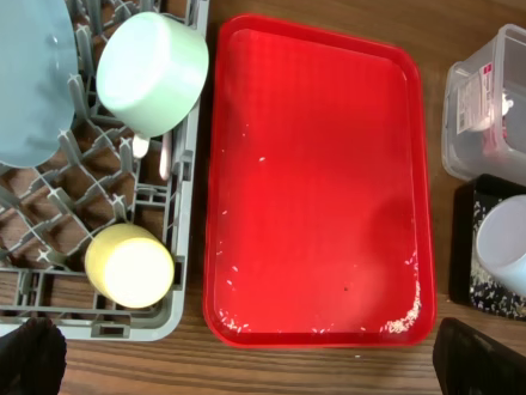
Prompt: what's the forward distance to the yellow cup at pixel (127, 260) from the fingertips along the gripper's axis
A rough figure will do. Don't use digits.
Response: eighteen centimetres

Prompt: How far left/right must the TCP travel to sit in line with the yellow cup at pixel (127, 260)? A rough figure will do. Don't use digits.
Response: ten centimetres left

